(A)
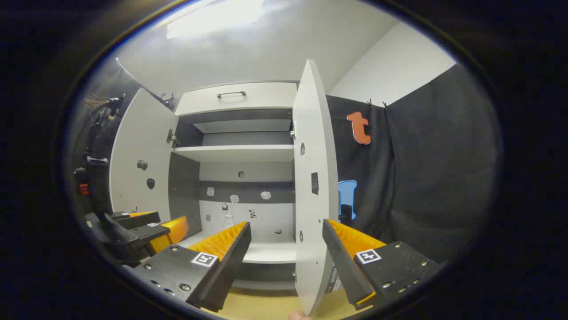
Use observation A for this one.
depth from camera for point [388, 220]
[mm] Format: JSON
{"result_mm": 854}
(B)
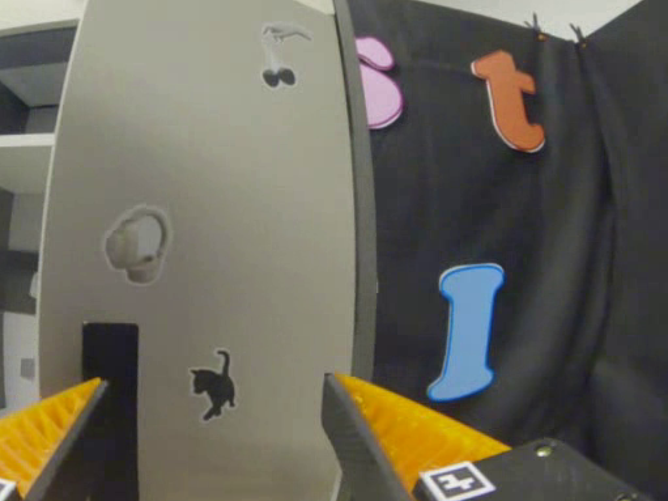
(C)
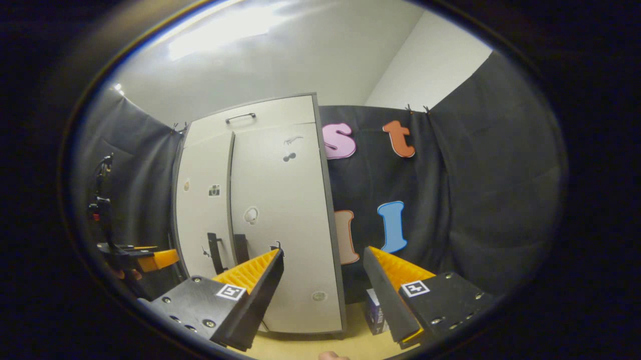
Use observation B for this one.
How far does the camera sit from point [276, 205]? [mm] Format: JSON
{"result_mm": 312}
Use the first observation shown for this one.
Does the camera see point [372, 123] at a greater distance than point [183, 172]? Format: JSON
{"result": true}
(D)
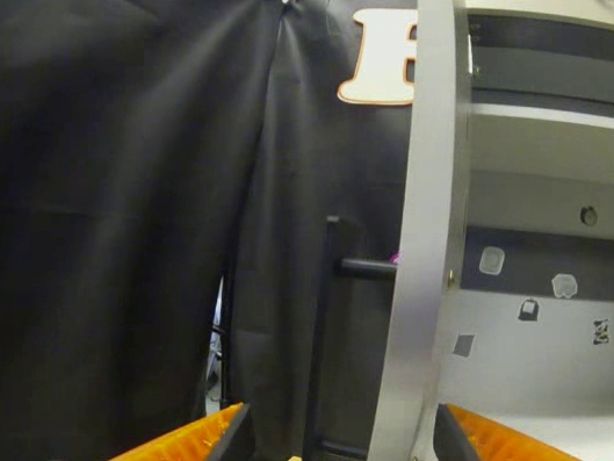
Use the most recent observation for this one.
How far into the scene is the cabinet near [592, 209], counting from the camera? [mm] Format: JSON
{"result_mm": 498}
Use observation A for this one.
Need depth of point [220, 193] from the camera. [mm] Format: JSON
{"result_mm": 701}
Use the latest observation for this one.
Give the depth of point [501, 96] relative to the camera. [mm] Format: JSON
{"result_mm": 585}
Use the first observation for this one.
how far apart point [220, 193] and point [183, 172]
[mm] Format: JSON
{"result_mm": 251}
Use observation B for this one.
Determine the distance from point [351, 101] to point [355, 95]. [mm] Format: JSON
{"result_mm": 14}
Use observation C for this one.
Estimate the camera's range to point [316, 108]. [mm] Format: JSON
{"result_mm": 515}
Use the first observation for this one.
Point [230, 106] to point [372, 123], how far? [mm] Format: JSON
{"result_mm": 1084}
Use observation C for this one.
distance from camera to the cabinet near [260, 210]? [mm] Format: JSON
{"result_mm": 412}
